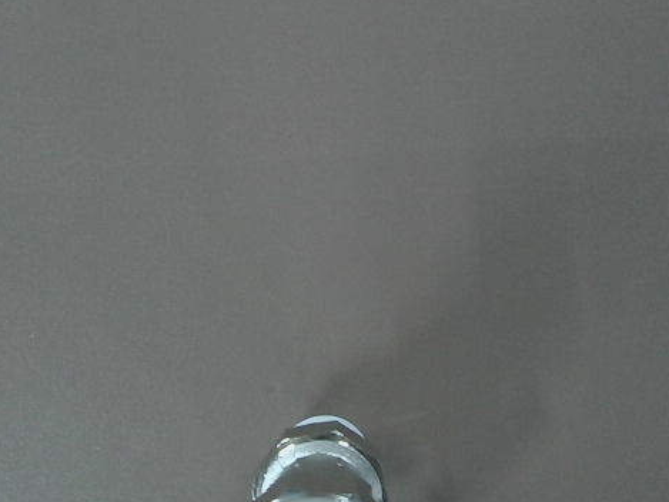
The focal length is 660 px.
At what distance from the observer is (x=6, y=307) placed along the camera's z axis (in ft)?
0.776

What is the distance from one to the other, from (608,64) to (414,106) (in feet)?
0.222

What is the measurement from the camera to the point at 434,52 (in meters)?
0.228

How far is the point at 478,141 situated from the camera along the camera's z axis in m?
0.229

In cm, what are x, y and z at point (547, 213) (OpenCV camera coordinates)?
(7.4, -1.3, 23.0)

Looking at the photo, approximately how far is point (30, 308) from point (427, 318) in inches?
5.56

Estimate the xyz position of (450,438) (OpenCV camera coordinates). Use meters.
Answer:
(0.041, 0.067, 0.235)

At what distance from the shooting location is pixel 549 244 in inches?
9.08

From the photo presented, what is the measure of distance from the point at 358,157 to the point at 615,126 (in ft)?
0.292

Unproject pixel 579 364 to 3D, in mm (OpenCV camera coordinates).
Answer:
(86, 40, 233)

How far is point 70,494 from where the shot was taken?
0.786 feet

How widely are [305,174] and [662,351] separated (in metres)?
0.140

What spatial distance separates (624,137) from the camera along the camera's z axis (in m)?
0.228

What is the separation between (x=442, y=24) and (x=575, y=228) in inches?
3.31

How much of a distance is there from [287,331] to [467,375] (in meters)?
0.066

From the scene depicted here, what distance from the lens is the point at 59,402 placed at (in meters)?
0.238

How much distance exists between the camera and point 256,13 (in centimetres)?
22.9

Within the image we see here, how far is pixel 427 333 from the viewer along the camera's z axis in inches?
9.19
